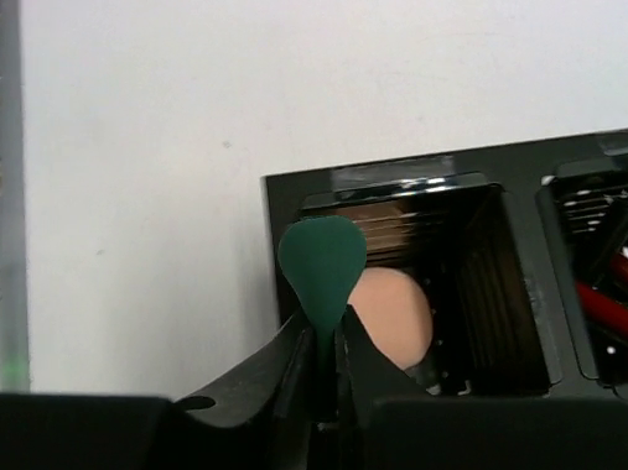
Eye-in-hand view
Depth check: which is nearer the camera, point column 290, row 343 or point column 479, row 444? point column 479, row 444
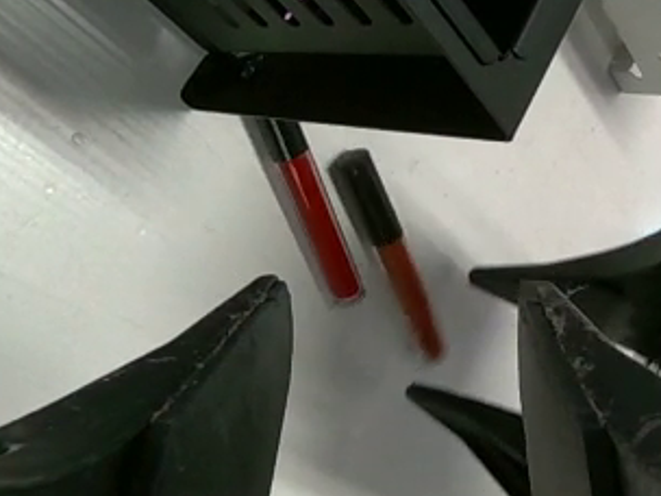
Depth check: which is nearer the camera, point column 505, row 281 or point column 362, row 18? point column 362, row 18
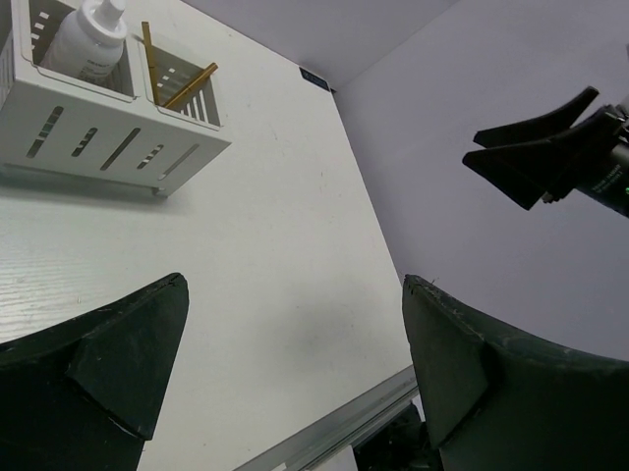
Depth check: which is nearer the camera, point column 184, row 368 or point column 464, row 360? point column 464, row 360
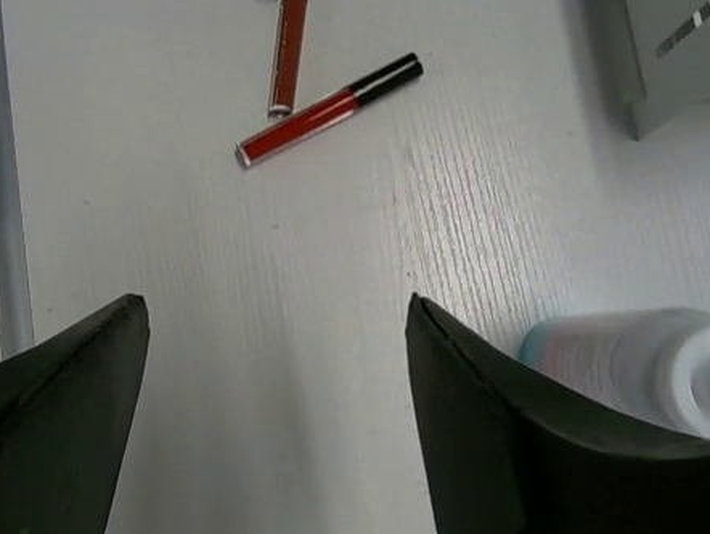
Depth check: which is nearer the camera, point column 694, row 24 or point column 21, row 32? point column 694, row 24
